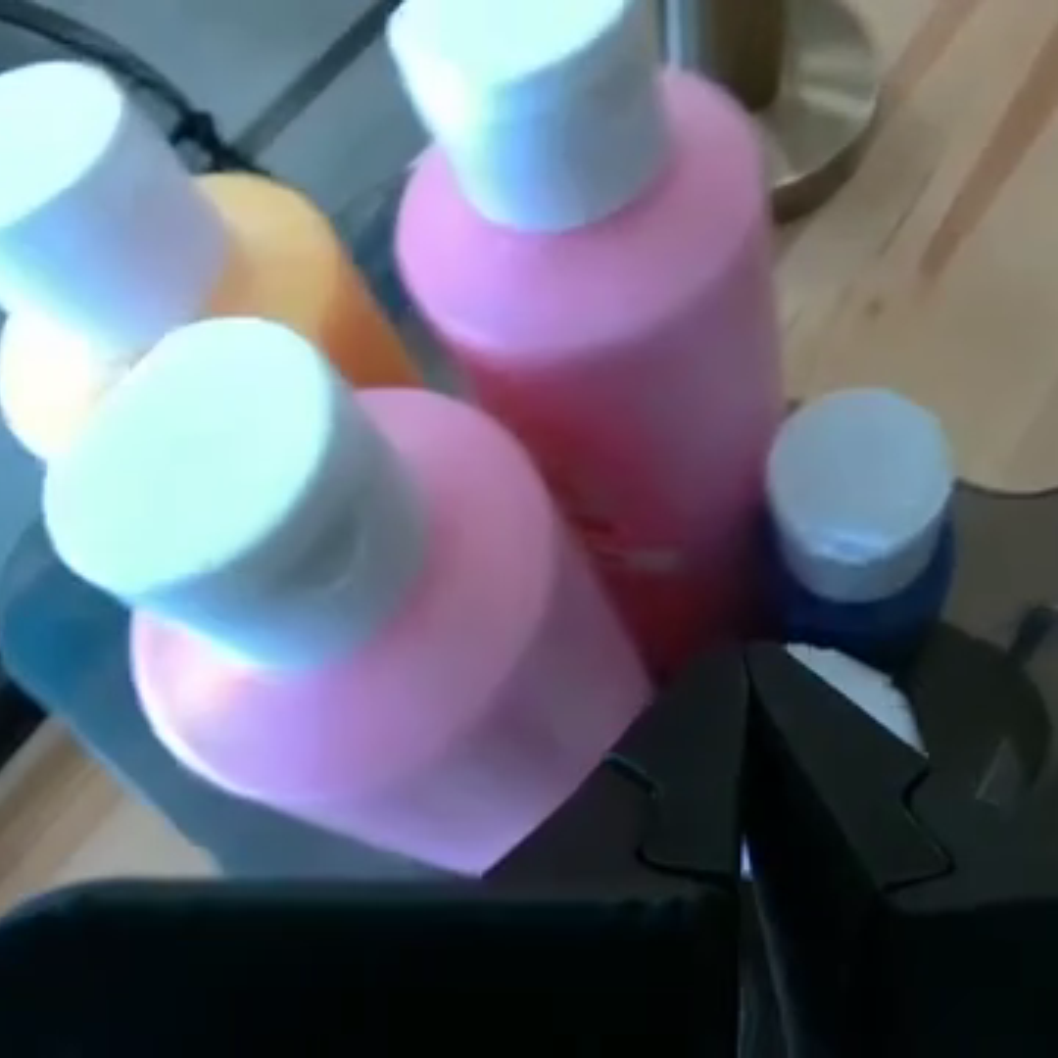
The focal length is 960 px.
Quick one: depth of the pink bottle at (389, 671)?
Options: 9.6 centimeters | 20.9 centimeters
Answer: 9.6 centimeters
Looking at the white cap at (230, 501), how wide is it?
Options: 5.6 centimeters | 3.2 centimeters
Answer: 3.2 centimeters
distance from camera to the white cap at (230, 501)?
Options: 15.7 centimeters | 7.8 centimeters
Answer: 7.8 centimeters
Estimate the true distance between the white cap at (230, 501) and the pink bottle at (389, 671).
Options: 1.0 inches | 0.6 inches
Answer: 1.0 inches
